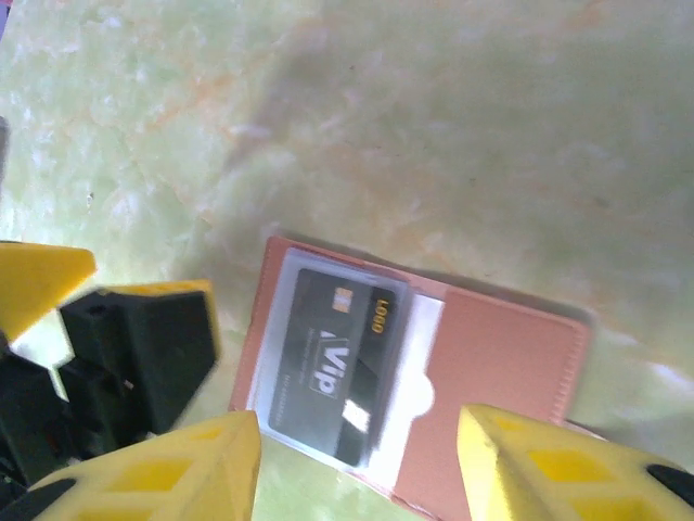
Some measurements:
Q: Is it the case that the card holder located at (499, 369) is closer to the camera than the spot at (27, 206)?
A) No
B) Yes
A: B)
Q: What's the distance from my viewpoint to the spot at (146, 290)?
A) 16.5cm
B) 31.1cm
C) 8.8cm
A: A)
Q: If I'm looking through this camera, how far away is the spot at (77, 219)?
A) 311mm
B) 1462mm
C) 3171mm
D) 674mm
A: A)
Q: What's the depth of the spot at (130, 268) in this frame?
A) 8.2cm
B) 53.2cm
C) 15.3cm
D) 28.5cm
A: D)
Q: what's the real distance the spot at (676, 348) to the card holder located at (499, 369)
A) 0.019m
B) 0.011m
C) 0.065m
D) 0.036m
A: C)
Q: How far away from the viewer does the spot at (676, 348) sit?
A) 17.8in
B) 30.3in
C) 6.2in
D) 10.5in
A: C)
